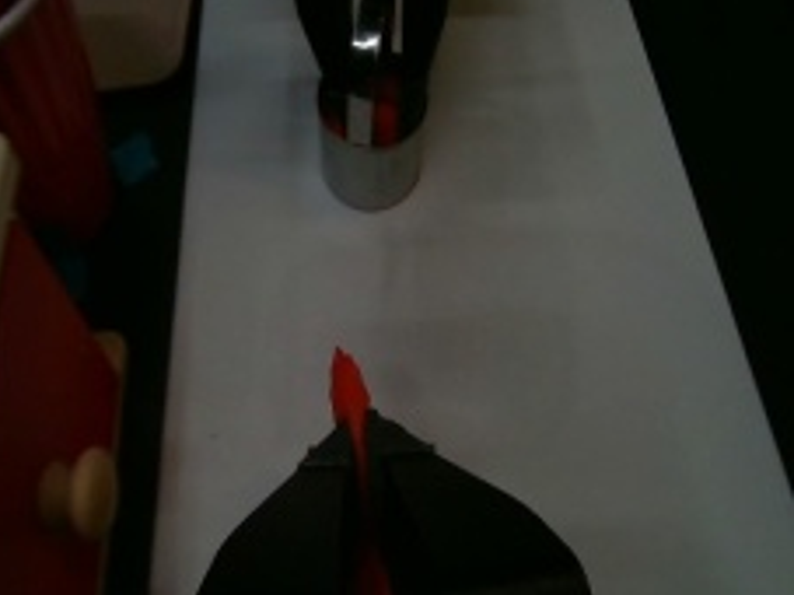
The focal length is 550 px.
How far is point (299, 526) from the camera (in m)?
0.09
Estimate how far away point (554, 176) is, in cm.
30.6
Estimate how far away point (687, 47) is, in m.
0.34
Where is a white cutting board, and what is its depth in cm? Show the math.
Pixel: (547, 309)
Opposite edges: (169, 383), (750, 383)
Span in the image = 750 - 169 = 581 px
Actual span ≈ 27.9 cm
Distance = focal length * actual span / span in the image = 550 * 27.9 / 581 = 26.4 cm
